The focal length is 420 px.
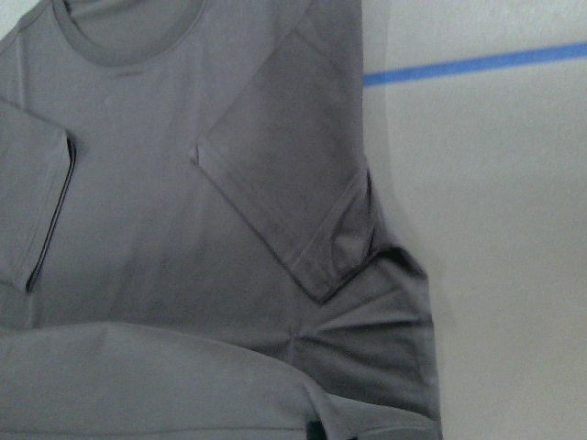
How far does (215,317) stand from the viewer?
0.363 m

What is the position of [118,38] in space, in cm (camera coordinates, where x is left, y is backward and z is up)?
(16.9, -40.7, 17.3)

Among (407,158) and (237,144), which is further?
(237,144)

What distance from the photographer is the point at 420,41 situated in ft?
1.026

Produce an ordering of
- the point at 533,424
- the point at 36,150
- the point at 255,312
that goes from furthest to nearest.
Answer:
1. the point at 36,150
2. the point at 255,312
3. the point at 533,424

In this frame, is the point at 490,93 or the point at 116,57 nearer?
the point at 490,93

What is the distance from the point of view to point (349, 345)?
12.74 inches

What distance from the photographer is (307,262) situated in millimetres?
337

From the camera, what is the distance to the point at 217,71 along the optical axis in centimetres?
37.0

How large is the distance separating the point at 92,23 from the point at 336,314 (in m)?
0.366

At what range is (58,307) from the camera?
423 mm

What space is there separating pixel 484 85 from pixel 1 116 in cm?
48.0

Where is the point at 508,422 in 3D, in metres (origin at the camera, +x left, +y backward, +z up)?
(-0.145, -0.287, -0.138)

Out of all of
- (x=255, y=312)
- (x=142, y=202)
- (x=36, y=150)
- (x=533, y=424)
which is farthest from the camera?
(x=36, y=150)

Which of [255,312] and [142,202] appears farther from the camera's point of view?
[142,202]

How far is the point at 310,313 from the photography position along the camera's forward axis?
0.335m

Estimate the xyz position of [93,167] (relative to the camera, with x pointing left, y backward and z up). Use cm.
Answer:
(19.7, -41.3, 5.0)

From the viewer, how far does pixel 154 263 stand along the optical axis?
0.386 metres

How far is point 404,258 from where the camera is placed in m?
0.313

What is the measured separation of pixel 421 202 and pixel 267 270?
13.3 cm

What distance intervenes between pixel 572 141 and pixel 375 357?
0.202m

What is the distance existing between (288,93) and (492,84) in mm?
152

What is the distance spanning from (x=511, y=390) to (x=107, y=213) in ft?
1.207
